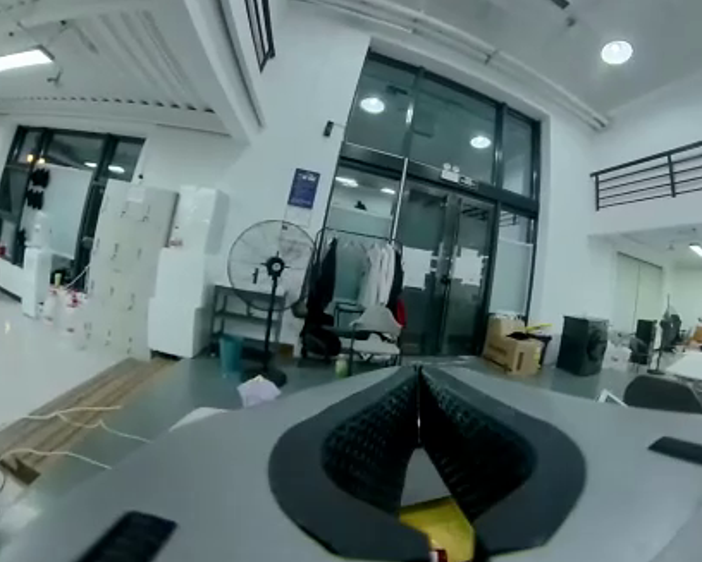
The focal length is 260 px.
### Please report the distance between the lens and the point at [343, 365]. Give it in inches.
115.7

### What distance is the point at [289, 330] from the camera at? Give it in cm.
328.2

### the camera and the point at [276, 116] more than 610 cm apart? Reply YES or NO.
NO.

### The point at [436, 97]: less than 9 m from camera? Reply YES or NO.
YES.

